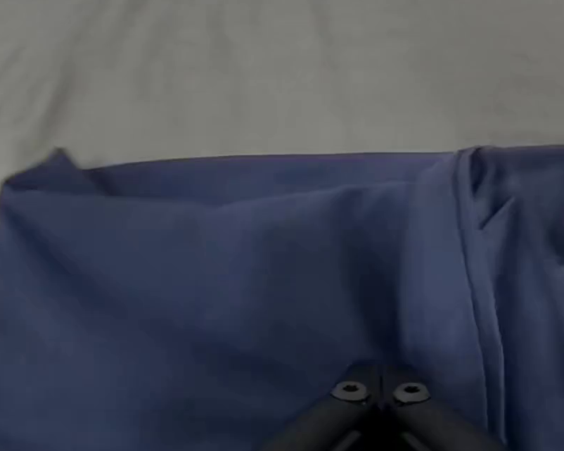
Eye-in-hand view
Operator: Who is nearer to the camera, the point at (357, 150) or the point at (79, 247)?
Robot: the point at (79, 247)
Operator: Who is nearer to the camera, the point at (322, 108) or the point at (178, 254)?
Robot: the point at (178, 254)
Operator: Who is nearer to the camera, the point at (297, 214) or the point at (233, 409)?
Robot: the point at (233, 409)
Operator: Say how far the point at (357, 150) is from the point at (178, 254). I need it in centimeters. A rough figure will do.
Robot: ~9 centimeters
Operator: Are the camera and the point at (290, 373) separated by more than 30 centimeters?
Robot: no
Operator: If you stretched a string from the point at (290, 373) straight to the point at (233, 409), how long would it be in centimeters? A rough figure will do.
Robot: ~2 centimeters
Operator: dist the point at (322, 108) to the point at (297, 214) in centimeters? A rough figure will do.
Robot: ~8 centimeters
